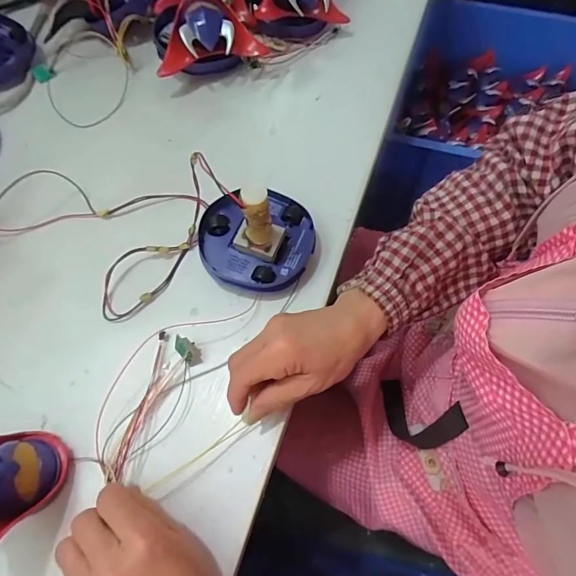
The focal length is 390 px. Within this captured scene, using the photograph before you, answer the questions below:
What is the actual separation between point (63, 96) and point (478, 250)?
52.4 centimetres

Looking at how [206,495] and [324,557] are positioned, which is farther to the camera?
[324,557]

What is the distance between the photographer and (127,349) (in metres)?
0.367

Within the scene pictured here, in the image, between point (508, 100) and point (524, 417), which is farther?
point (508, 100)

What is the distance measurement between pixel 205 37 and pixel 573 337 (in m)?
0.469

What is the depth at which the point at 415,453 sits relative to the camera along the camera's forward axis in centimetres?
45.4

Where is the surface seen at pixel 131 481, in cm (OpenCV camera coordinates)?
(-12.5, 15.6, 32.4)

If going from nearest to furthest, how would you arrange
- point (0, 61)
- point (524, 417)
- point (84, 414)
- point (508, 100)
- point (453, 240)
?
1. point (524, 417)
2. point (453, 240)
3. point (84, 414)
4. point (0, 61)
5. point (508, 100)

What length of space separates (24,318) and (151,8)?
0.421 metres

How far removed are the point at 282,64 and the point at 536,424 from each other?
0.495m

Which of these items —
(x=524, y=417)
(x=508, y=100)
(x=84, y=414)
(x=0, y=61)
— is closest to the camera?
(x=524, y=417)

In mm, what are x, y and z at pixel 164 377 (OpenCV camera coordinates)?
(-105, 78, 345)

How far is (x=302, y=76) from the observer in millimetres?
520

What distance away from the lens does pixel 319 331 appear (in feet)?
0.963

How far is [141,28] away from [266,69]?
180mm

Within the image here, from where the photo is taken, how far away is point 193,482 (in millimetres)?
320

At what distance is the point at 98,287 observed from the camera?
0.396m

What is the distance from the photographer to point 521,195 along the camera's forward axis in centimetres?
31.9

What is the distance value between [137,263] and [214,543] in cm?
25.7

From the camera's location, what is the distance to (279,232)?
374mm

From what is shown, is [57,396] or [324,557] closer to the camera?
[57,396]

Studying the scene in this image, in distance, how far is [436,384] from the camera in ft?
1.331

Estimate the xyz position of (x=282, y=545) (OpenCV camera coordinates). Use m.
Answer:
(-0.009, 0.531, 0.806)
